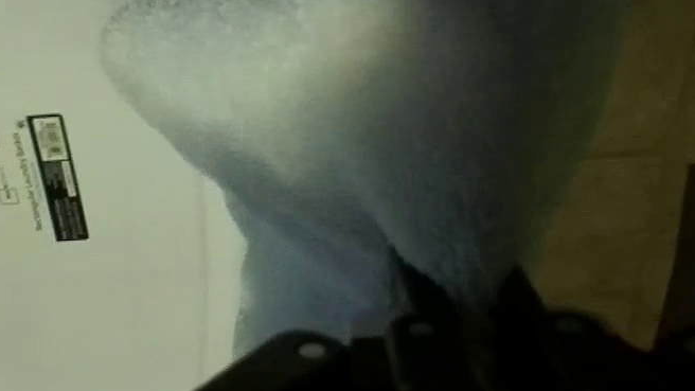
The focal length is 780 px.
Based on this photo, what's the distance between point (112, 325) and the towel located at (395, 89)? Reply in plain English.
The direct distance between point (112, 325) and the towel located at (395, 89) works out to 53.6cm.
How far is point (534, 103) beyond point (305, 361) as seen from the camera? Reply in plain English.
Subtracting the depth of point (305, 361) from that of point (534, 103) gives 3.0cm.
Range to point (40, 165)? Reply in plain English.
Measured from the camera, point (40, 165) is 55.7cm away.
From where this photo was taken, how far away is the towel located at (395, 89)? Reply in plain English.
The towel located at (395, 89) has a depth from the camera of 14.9cm.
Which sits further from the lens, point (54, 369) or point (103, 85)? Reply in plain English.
Of point (103, 85) and point (54, 369), the more distant from the viewpoint is point (54, 369).
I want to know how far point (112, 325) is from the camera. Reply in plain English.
From the lens, point (112, 325) is about 62.9cm away.
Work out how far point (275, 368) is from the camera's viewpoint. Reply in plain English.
Point (275, 368) sits 11.5cm from the camera.
